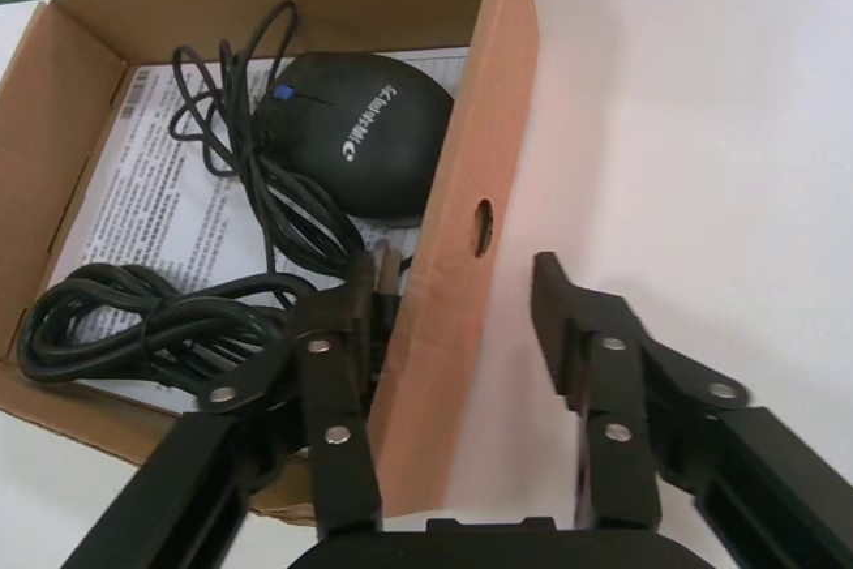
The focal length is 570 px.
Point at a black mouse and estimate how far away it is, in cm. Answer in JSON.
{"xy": [355, 111], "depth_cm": 19.9}
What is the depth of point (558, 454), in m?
0.176
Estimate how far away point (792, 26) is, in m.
0.185
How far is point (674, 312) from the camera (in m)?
0.175
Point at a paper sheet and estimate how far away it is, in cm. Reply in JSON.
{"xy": [167, 219], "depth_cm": 26.6}
